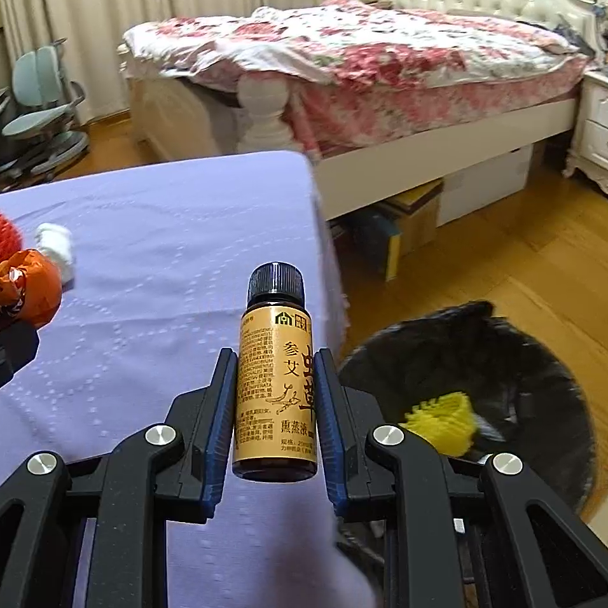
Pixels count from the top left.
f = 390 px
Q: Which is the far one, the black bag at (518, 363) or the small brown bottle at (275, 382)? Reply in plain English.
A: For the black bag at (518, 363) versus the small brown bottle at (275, 382), the deeper object is the black bag.
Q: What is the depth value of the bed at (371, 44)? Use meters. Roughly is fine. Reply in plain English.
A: The bed at (371, 44) lies at roughly 0.79 m from the camera.
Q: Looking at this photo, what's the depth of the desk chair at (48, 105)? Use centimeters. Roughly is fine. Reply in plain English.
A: The z-distance from the camera to the desk chair at (48, 105) is 208 cm.
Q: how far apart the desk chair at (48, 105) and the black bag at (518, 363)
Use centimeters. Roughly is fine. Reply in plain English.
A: The distance separating the desk chair at (48, 105) and the black bag at (518, 363) is roughly 270 cm.
